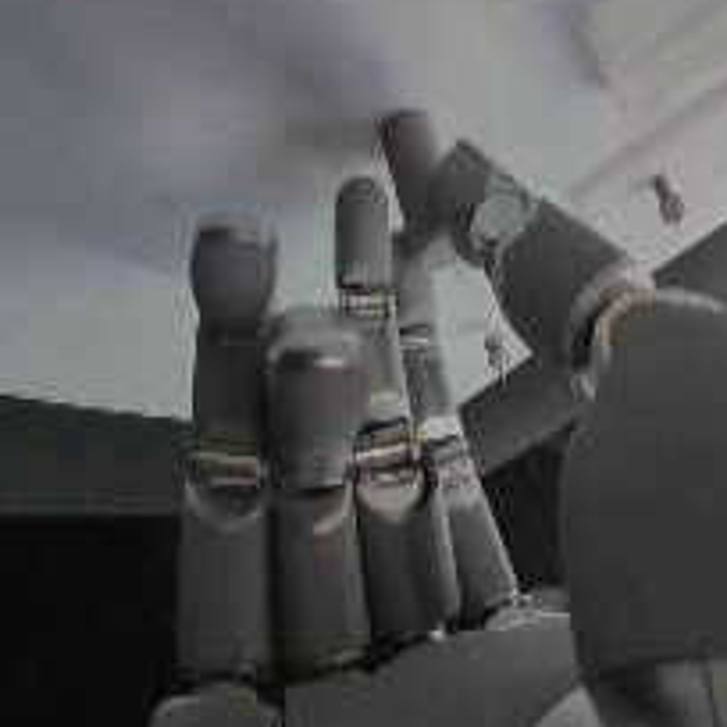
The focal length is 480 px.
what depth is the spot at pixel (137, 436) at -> 0.285 m
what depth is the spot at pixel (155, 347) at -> 0.210 m
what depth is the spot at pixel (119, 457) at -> 0.301 m
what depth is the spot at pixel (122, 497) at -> 0.359 m
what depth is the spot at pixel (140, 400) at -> 0.247 m
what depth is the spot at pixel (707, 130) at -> 0.180 m
